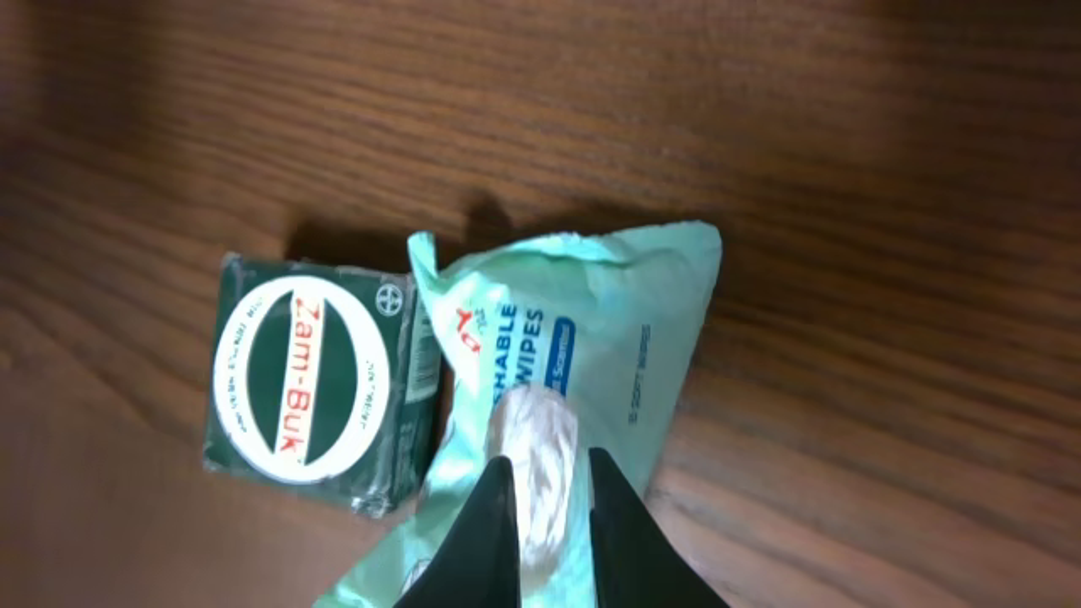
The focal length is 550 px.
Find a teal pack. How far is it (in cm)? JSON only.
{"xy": [568, 311], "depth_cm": 12.0}
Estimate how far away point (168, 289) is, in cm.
19.4
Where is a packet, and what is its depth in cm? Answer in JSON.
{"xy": [325, 374], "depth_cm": 14.7}
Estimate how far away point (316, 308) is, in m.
0.147
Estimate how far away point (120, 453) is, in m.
0.199
